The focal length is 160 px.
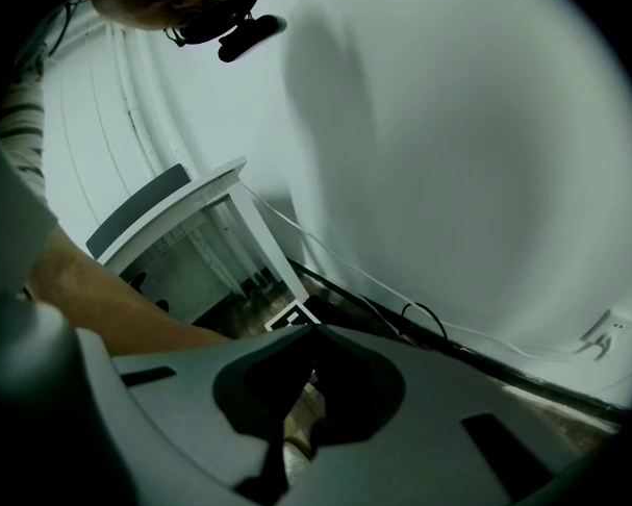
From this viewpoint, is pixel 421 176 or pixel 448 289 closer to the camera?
pixel 421 176

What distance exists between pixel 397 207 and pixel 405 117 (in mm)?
164

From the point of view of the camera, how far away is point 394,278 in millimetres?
427

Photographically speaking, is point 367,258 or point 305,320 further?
point 367,258

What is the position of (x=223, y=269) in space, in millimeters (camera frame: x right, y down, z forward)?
(-625, 112, 972)

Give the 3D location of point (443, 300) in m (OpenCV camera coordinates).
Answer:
(0.316, 0.120, 0.323)

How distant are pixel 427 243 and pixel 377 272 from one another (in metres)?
0.212

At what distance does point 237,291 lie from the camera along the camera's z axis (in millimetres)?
1066

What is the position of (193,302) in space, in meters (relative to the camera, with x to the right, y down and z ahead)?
(-0.895, 0.367, 0.954)

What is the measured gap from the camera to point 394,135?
0.657 ft

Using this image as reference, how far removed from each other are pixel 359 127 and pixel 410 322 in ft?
1.930

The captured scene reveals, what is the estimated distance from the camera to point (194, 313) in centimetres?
97.4

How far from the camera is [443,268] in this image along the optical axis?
0.278 meters

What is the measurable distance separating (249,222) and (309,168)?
244 millimetres

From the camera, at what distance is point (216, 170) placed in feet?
1.140

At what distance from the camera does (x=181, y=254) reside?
0.840 m

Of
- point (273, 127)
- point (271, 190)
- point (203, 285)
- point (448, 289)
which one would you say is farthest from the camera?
point (203, 285)

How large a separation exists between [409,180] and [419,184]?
0.058 feet

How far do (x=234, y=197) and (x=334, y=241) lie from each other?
0.352 metres

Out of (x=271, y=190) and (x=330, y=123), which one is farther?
(x=271, y=190)

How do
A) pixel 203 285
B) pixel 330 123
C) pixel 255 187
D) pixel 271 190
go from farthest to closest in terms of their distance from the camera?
pixel 203 285
pixel 255 187
pixel 271 190
pixel 330 123

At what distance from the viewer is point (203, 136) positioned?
748 mm

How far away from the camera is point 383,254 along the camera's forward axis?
40.1 centimetres
